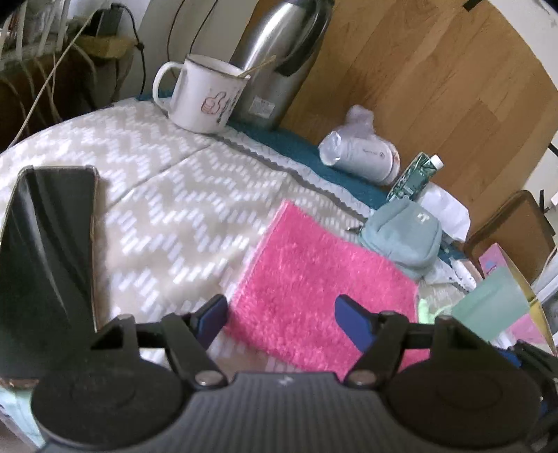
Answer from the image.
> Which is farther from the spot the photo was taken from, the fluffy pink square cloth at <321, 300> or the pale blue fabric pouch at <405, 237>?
the pale blue fabric pouch
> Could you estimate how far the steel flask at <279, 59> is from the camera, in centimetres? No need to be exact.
30 cm
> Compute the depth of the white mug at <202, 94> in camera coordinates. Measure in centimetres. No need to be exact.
25 cm
